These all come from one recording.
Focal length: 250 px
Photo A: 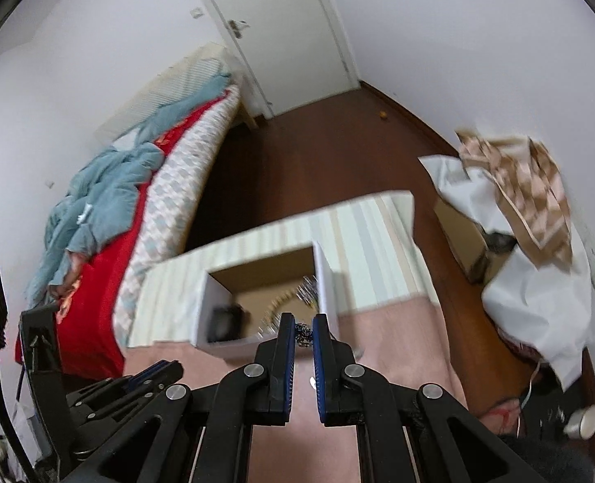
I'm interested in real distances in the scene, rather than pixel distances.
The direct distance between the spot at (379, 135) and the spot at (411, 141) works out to 0.21 metres.
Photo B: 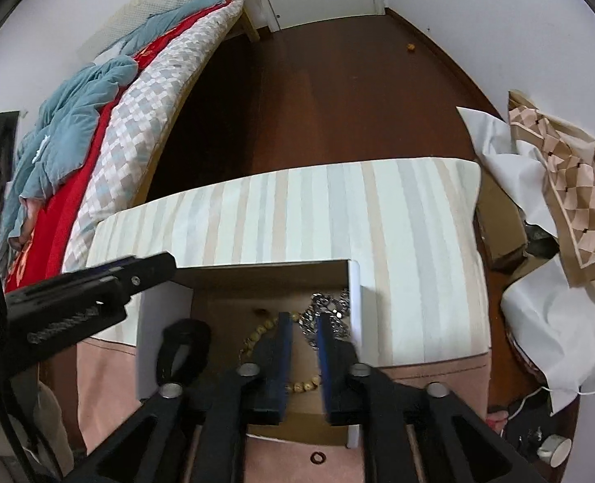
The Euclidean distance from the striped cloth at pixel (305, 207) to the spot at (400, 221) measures 0.10 metres.
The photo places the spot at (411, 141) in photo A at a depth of 1.24 metres.
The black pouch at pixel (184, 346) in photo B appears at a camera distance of 0.19 metres.
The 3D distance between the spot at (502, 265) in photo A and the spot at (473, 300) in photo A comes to 0.18 metres.
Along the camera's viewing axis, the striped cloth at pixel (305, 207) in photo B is 0.26 metres out.
